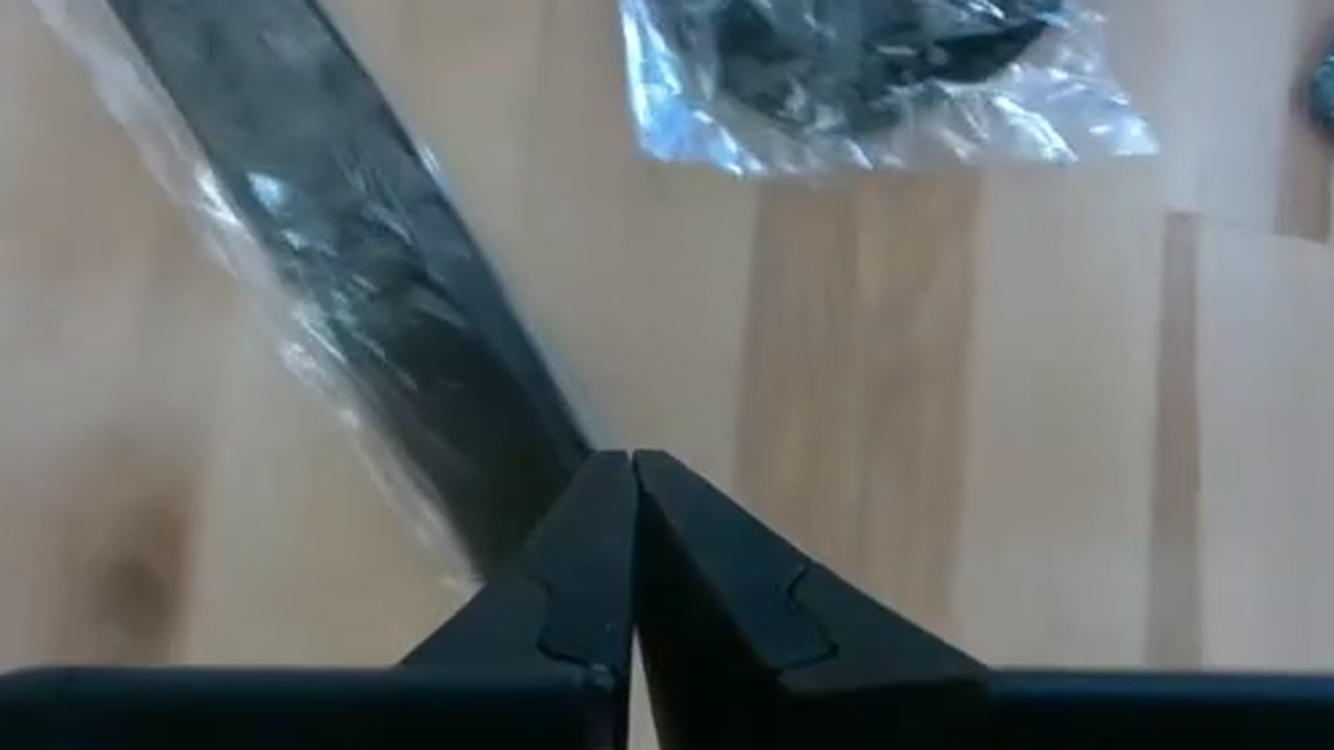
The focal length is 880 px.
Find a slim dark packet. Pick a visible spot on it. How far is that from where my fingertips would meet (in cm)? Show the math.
Where the fingertips would meet: pixel (643, 492), depth ≈ 11.0 cm
Slim dark packet: pixel (302, 221), depth ≈ 14.1 cm
Ahead = object depth − fingertip depth = 14.1 − 11.0 = 3.1 cm
Right of the fingertips ≈ -5.2 cm
Down from the fingertips ≈ -3.8 cm
Total distance = √(ahead² + right² + down²) = √(3.1² + (-5.2)² + (-3.8)²) = 7.1 cm
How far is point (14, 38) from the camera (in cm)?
13.5
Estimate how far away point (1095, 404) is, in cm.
17.0
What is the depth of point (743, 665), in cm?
6.3
